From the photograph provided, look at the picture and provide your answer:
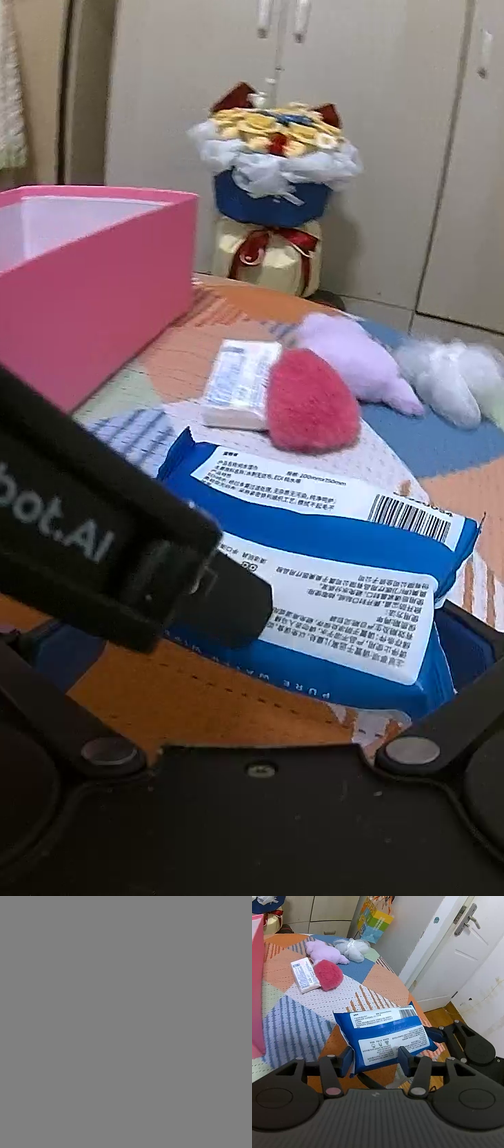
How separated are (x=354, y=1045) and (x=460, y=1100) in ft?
0.423

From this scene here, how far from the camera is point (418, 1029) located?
7.35 inches

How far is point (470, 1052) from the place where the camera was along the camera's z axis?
139 mm

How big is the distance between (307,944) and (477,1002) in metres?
1.534

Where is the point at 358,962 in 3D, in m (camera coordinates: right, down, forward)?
(-0.052, -0.162, 0.371)

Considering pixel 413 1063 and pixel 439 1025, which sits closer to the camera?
pixel 413 1063

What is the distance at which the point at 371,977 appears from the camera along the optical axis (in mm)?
350

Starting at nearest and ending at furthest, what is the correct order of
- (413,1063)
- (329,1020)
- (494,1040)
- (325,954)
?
(413,1063), (329,1020), (325,954), (494,1040)

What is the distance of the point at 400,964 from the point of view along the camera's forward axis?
721mm

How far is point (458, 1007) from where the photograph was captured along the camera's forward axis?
1.441 m

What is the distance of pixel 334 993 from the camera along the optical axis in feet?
0.914

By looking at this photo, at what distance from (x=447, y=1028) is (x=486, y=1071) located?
8.4cm

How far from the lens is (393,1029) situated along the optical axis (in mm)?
179

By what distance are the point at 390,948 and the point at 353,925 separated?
1.796 feet

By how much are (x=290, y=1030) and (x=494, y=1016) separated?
1.596m

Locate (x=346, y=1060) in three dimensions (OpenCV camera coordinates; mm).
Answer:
(-26, 33, 119)

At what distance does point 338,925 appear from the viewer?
903 millimetres

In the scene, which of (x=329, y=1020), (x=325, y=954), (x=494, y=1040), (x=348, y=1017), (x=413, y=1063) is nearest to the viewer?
(x=413, y=1063)

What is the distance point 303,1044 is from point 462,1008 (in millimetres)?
1608

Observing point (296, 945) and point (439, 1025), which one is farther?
point (439, 1025)

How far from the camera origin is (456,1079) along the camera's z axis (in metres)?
0.066

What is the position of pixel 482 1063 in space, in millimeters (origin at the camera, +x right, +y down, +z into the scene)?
(115, 47, 123)

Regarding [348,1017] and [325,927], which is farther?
[325,927]
